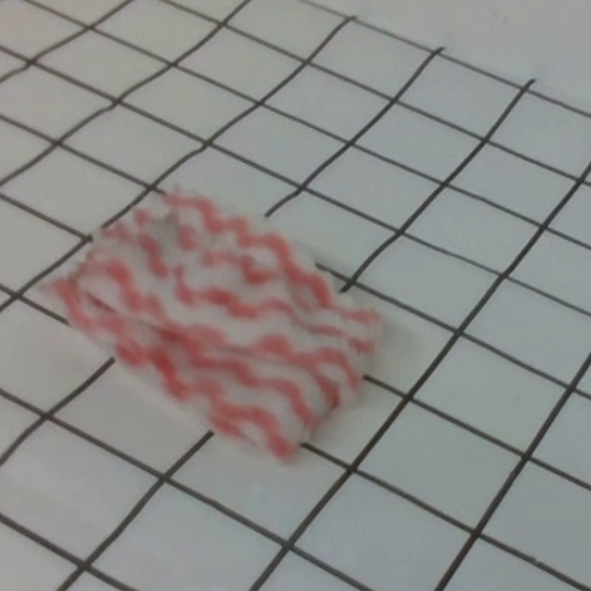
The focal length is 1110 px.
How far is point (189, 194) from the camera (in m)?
0.419
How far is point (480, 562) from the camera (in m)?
0.353
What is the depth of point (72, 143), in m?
0.439
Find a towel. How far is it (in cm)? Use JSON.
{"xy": [216, 324], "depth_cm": 38.3}
